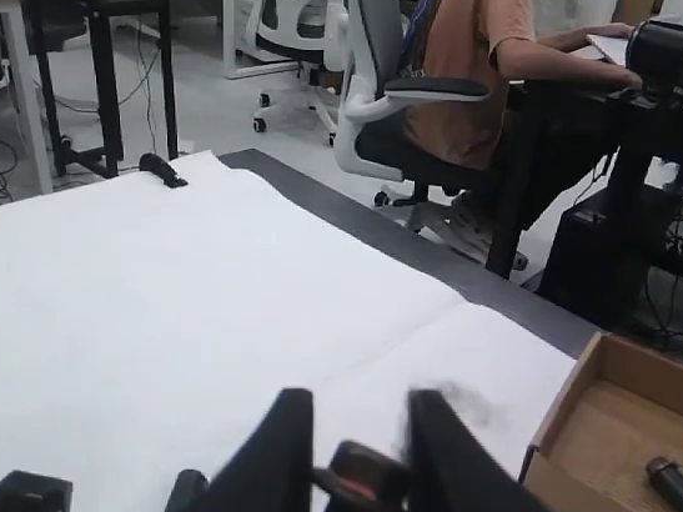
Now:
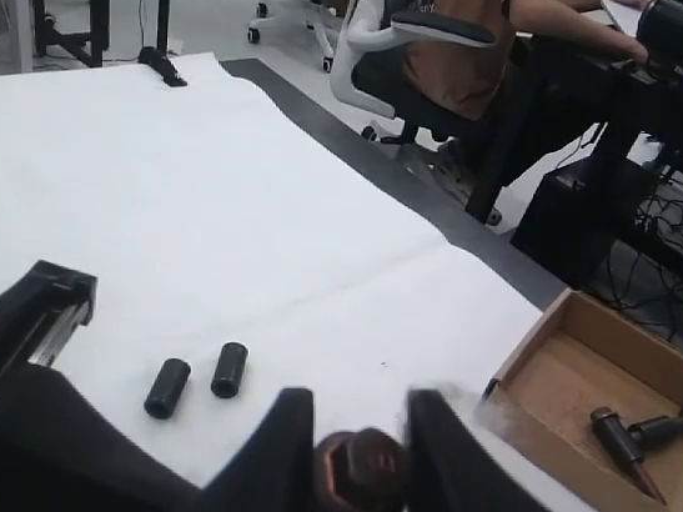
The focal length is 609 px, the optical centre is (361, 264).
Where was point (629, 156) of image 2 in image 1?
[647, 181]
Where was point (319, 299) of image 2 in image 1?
[337, 381]
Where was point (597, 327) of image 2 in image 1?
[637, 369]
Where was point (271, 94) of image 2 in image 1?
[271, 180]
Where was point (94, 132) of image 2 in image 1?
[99, 245]
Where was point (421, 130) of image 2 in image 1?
[431, 188]
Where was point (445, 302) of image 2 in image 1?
[470, 365]
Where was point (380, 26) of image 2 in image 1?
[375, 97]
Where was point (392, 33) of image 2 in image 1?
[388, 101]
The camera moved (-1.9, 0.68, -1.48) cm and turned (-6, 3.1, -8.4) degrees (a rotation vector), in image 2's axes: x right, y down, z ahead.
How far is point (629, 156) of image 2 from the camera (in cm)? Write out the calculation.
In image 1: (647, 181)
Lens distortion: small
Without the rotation = (647, 181) rotated by (6, -3.1, 8.4) degrees = (626, 158)
Parallax in x = 626 - 629 = -3 px, too small to triangulate
Depth ≈ 190.4 cm
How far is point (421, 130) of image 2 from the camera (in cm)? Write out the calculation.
In image 1: (431, 188)
Lens distortion: small
Without the rotation = (431, 188) rotated by (6, -3.1, 8.4) degrees = (414, 132)
Parallax in x = 414 - 421 = -7 px, too small to triangulate
Depth ≈ 203.1 cm
